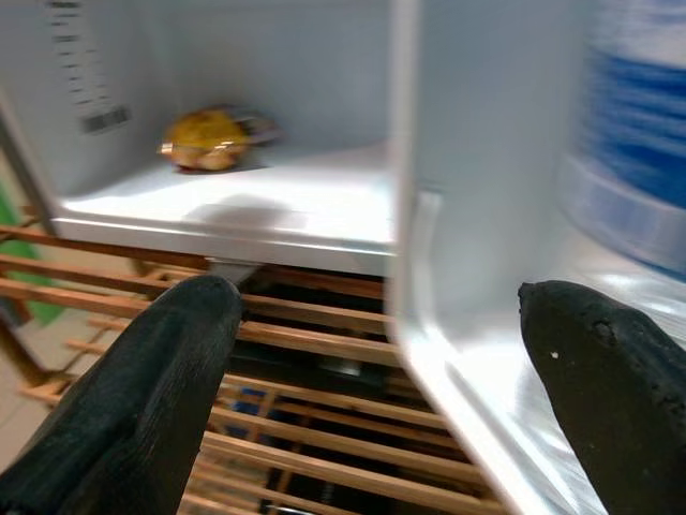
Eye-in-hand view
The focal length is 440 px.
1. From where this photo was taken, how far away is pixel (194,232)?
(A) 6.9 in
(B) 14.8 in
(B) 14.8 in
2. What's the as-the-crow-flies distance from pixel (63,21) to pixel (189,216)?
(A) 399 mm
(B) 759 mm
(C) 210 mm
(C) 210 mm
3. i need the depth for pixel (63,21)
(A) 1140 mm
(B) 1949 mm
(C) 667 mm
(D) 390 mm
(D) 390 mm
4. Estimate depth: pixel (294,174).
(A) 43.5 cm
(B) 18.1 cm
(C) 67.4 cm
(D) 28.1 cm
(A) 43.5 cm
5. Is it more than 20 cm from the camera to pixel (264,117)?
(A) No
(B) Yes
(B) Yes
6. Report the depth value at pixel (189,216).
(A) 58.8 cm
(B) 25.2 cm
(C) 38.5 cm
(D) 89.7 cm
(C) 38.5 cm
